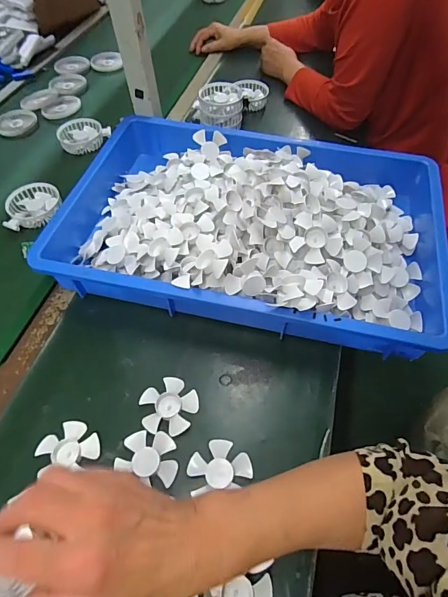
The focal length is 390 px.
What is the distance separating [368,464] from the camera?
34.3 centimetres

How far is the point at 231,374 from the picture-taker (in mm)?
523

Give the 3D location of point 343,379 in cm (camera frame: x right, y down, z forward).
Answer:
(37.4, 25.1, 121.6)

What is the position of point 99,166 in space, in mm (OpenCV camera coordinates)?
(-211, -226, 657)

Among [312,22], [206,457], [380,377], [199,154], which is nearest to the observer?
[206,457]

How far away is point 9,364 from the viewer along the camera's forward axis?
535 millimetres

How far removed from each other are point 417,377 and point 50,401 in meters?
1.100

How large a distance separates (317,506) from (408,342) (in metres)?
0.238

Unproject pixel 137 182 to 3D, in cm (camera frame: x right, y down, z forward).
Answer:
(-15.6, -21.1, 69.8)

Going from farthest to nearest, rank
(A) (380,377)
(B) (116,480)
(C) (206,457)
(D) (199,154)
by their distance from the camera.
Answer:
(A) (380,377) → (D) (199,154) → (C) (206,457) → (B) (116,480)

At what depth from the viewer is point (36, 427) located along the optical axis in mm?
482

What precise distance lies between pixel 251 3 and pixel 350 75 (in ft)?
2.222

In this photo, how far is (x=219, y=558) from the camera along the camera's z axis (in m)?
0.265

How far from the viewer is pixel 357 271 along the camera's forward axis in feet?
1.750

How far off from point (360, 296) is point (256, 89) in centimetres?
57.9

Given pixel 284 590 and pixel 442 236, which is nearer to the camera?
pixel 284 590

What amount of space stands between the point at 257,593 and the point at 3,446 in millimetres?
321

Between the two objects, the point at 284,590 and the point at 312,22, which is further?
the point at 312,22

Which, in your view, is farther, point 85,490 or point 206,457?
point 206,457

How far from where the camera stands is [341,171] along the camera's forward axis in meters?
0.728

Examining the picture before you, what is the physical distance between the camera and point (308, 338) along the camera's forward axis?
544 mm

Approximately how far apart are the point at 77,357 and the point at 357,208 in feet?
1.488

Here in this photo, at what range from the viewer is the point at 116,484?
0.272 meters
